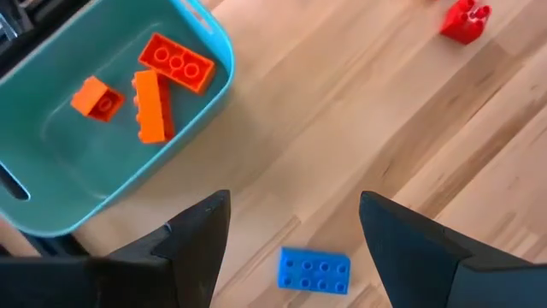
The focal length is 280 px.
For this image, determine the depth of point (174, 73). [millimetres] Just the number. 264
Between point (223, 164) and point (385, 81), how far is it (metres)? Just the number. 0.190
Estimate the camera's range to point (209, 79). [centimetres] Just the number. 27.2
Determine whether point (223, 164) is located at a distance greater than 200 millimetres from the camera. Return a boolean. True
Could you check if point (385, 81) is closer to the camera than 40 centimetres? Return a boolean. True
